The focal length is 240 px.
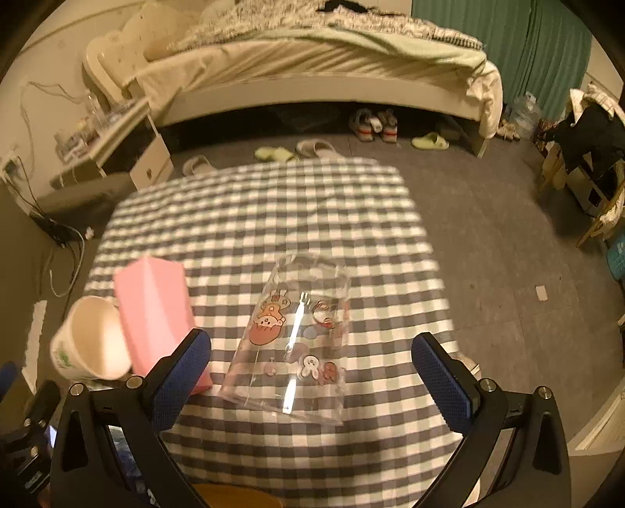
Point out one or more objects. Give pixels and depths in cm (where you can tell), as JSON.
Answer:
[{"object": "pink box", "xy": [154, 312], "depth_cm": 12.8}, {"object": "paper cup", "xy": [93, 342]}]

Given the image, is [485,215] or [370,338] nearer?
[370,338]

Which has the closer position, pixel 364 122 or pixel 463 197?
pixel 463 197

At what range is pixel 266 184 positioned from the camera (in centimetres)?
24.8

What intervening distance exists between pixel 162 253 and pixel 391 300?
0.220 meters

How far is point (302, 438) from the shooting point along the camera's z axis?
13.3 centimetres

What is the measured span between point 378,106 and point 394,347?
1321 mm

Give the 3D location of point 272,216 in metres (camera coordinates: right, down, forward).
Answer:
(-0.038, -0.044, 0.226)

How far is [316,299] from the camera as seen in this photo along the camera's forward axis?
0.185 m

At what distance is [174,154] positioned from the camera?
1166 mm

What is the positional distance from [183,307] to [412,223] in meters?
0.211

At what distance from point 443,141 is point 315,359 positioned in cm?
138.4

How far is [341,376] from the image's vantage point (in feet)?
0.509

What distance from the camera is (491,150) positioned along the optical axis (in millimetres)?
1151

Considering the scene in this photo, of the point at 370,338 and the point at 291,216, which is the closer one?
the point at 370,338

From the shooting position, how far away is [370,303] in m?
0.181

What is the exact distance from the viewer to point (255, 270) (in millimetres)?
199

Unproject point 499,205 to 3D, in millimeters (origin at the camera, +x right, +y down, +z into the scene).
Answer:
(924, -281, 903)
